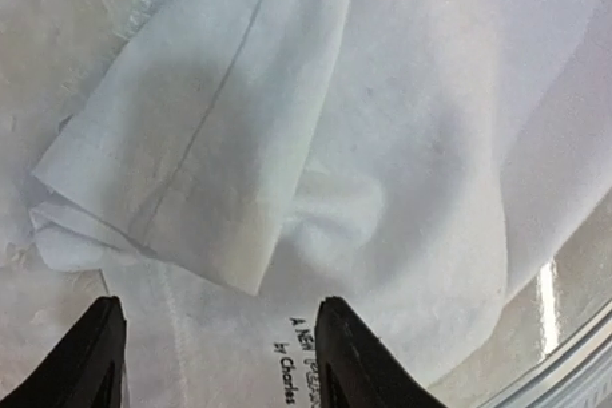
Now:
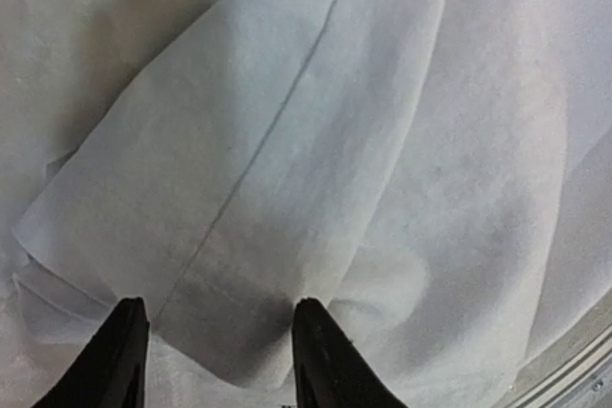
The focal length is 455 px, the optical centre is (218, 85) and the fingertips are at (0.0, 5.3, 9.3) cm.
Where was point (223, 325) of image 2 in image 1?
[199, 230]
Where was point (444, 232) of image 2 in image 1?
[389, 149]
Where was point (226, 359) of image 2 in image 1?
[204, 258]
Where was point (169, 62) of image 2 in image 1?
[150, 30]
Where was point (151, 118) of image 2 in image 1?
[139, 72]
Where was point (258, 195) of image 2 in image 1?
[221, 121]
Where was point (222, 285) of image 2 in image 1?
[197, 196]
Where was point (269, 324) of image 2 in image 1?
[235, 225]
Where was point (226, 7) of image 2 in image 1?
out of view
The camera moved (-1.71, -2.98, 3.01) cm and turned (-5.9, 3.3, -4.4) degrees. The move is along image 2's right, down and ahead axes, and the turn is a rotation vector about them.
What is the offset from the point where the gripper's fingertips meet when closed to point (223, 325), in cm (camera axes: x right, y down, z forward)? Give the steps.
Same point in image 1: (199, 230)
Lens distortion: too large to triangulate
Depth by eye ≈ 9.9 cm
Right of the camera ≈ 0.1 cm
Down from the camera ≈ 5.8 cm
From the fingertips = (right, down, depth) − fingertips = (0.1, 5.8, 9.9) − (0.0, 5.3, 9.3) = (0.1, 0.5, 0.6) cm
Between the fingers? yes
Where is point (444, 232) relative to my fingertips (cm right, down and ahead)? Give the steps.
Same point in image 1: (389, 149)
Lens distortion: too large to triangulate
Depth by eye ≈ 10.7 cm
Right of the camera ≈ 6.0 cm
Down from the camera ≈ 3.9 cm
From the fingertips = (right, down, depth) − fingertips = (6.0, 3.9, 10.7) − (0.0, 5.3, 9.3) = (6.0, -1.4, 1.4) cm
Between the fingers? no
